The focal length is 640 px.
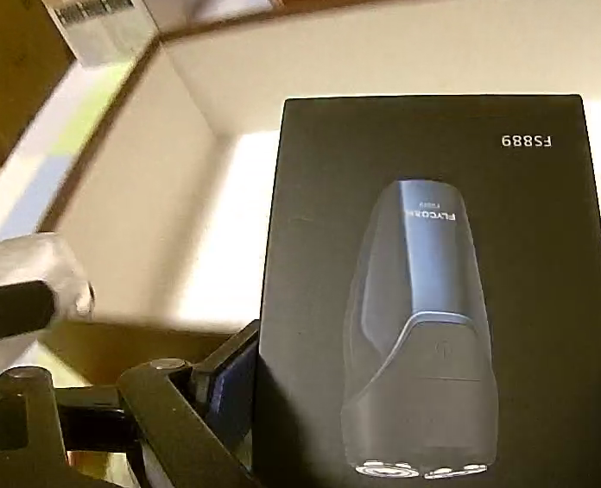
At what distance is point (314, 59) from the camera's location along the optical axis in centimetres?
44.0

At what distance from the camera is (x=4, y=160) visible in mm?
1253

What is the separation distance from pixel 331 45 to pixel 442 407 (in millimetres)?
356

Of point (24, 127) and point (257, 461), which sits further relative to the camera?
point (24, 127)

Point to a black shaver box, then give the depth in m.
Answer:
(434,272), 0.121 m

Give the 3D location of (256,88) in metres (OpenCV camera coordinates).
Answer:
(-0.035, -0.116, 0.477)

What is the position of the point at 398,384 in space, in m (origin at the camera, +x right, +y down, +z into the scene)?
(0.017, 0.025, 0.114)

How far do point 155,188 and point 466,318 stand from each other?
1.233ft

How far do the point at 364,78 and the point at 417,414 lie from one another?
1.190ft

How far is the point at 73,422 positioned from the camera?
0.291ft

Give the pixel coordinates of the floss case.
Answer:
[22,272]

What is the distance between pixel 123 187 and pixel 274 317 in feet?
1.076

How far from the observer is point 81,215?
0.392 meters

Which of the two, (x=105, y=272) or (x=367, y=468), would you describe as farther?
(x=105, y=272)

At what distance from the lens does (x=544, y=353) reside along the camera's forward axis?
0.370 feet

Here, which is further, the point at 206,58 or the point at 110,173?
the point at 206,58

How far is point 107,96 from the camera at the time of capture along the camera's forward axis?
2.185ft

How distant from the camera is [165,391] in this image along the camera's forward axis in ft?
0.304

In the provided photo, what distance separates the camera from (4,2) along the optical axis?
4.046 ft
